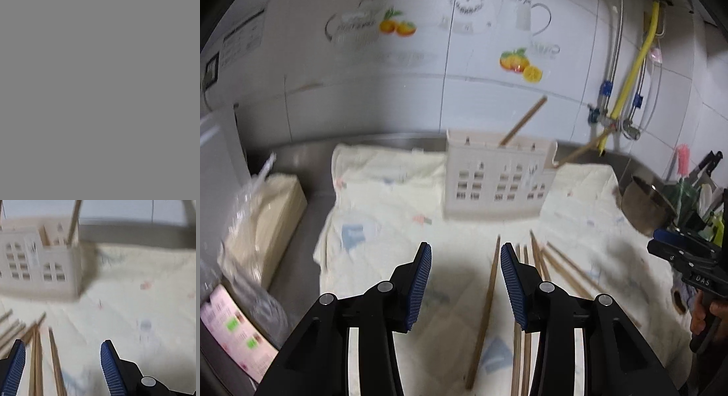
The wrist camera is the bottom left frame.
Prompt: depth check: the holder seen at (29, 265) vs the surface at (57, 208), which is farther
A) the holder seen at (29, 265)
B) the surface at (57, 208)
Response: B

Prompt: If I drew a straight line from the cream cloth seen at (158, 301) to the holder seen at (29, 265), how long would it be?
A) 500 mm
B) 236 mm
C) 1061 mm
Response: B

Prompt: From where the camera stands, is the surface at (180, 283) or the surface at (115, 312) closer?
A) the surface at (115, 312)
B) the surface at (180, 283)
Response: A

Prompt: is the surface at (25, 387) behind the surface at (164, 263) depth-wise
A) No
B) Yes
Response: A

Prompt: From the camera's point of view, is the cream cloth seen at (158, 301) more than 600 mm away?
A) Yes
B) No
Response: B

